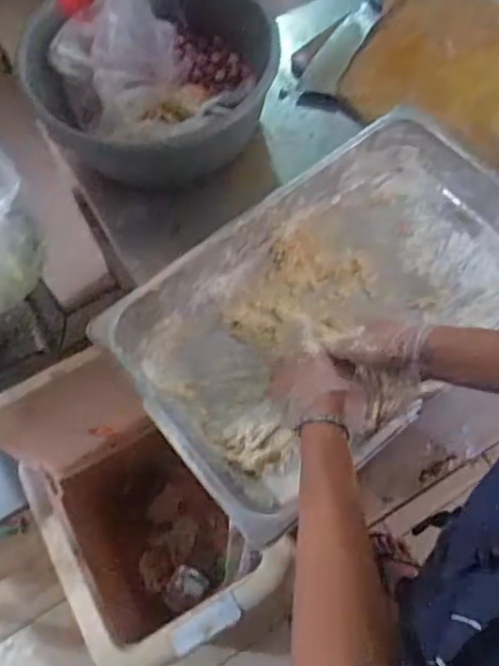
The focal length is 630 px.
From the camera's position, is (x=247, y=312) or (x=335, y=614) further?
(x=247, y=312)

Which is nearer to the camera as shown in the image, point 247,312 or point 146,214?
point 247,312

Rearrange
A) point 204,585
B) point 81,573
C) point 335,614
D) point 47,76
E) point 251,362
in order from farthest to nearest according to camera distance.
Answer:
point 204,585
point 81,573
point 47,76
point 251,362
point 335,614

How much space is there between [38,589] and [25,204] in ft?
2.873

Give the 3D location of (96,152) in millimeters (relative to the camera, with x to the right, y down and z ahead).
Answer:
(-199, -235, 821)

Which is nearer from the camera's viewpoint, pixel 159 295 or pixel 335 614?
pixel 335 614

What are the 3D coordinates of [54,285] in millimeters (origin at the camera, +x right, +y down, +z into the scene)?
(-479, -118, 1572)

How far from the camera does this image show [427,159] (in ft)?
2.839

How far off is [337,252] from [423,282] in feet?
0.389

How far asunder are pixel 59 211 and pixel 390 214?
85.3cm

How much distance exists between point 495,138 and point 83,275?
3.400 ft

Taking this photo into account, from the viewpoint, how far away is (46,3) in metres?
0.961

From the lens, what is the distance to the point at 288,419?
2.441ft

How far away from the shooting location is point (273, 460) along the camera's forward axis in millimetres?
728

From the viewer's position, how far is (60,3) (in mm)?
965

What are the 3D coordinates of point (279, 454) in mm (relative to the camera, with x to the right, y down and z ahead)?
(35, 139, 731)

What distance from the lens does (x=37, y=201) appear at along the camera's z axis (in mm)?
1397

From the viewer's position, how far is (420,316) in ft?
2.581

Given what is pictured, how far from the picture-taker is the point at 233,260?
0.812 m

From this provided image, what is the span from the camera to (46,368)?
0.803 meters

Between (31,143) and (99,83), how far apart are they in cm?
45.5

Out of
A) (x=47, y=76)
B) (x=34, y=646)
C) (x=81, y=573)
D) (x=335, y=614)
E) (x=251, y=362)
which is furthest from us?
(x=34, y=646)

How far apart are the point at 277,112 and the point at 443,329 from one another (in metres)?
0.518
